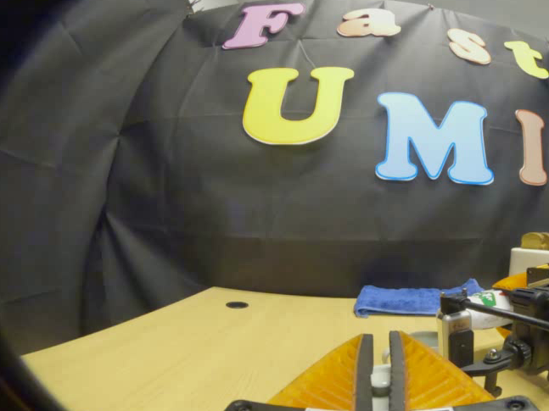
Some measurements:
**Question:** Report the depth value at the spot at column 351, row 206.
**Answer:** about 73.8 cm

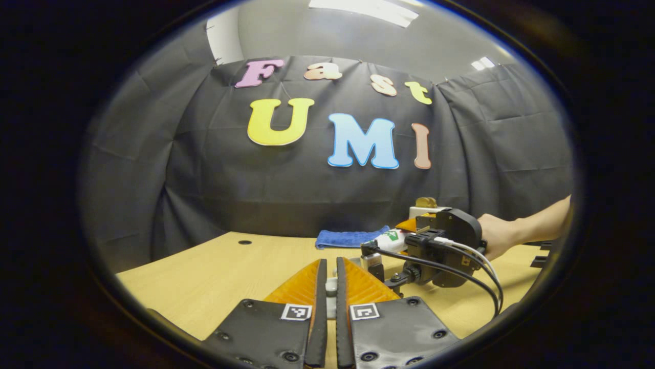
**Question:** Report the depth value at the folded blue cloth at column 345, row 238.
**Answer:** about 67.1 cm

